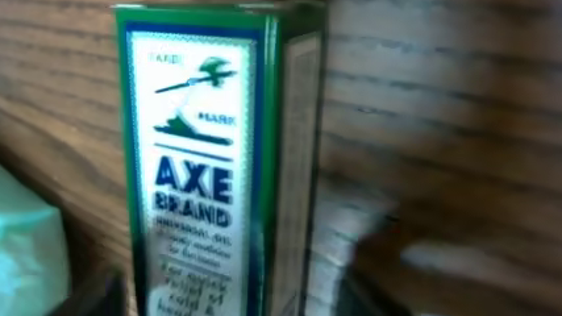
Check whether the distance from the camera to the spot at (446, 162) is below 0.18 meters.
Yes.
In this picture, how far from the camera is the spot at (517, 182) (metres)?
The spot at (517, 182) sits about 0.083 meters away.
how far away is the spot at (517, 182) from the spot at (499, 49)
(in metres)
I get 0.024 meters.
